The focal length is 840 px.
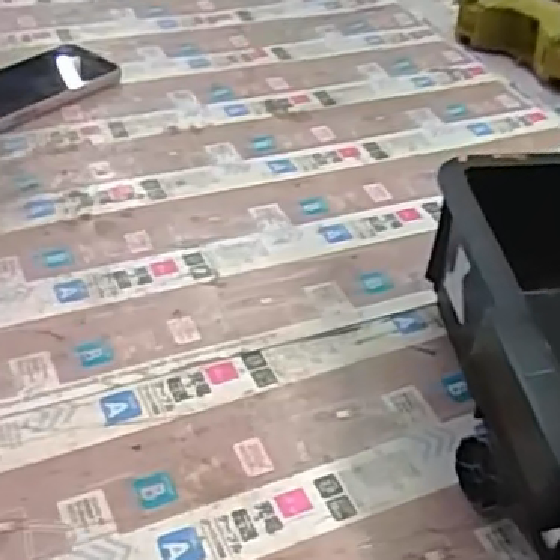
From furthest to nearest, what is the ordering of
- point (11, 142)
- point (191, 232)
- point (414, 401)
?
point (11, 142) > point (191, 232) > point (414, 401)

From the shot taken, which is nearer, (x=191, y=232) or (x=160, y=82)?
(x=191, y=232)

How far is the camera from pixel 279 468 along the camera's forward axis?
17.55 inches

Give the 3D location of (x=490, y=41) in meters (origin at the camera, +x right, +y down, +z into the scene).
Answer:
(0.215, -0.244, 0.873)

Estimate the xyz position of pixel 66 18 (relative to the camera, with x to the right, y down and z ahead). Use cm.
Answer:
(-22.2, -27.2, 88.6)

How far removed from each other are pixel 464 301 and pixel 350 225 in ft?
0.444

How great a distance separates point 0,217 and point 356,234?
0.254 metres

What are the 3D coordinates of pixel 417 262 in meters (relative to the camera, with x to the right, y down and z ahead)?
(0.095, -0.012, 0.581)

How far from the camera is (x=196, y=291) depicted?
0.546 meters

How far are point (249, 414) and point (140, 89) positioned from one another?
39.8 centimetres

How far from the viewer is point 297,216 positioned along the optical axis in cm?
62.0

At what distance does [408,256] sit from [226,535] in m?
0.255

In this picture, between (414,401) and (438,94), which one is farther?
(438,94)

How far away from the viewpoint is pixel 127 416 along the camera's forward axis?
1.531 feet

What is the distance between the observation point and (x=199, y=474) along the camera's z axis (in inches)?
17.27

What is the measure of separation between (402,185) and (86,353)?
289 mm

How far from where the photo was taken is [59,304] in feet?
1.736

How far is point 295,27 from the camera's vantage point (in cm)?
89.8

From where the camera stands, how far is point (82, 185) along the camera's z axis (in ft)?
2.076

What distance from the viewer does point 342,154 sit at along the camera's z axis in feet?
2.292

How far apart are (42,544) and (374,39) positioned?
2.137 feet

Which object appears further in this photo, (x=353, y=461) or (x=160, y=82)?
(x=160, y=82)

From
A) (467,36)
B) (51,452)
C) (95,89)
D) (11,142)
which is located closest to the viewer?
(51,452)
